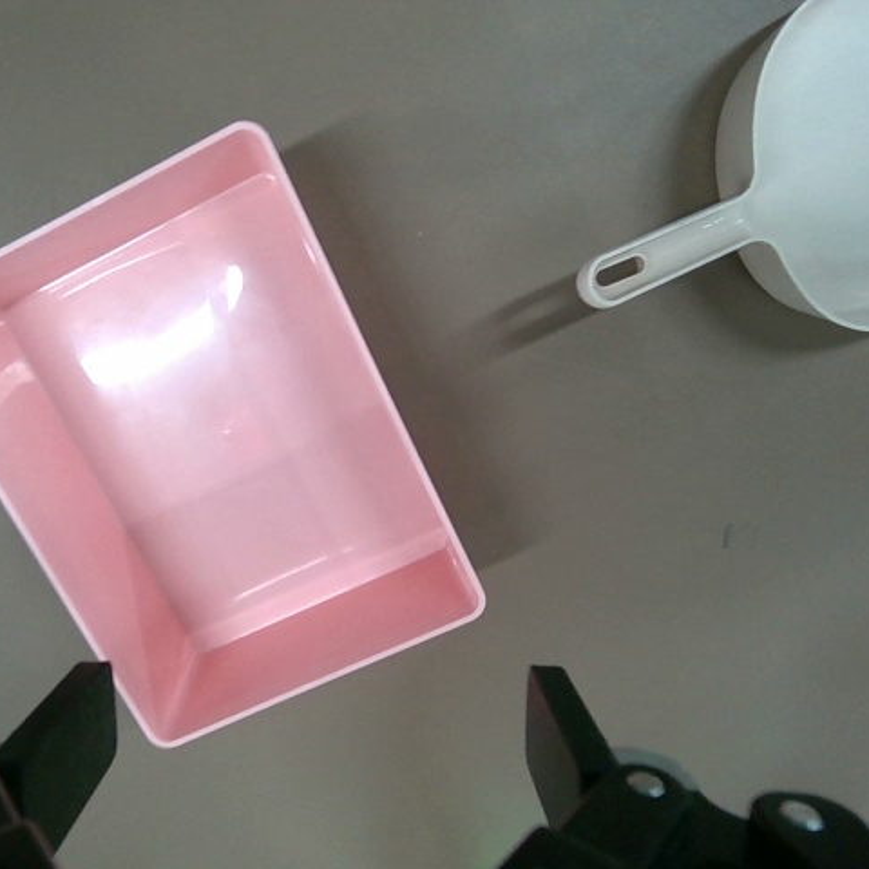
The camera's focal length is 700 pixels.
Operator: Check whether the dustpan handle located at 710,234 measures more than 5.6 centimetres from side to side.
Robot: no
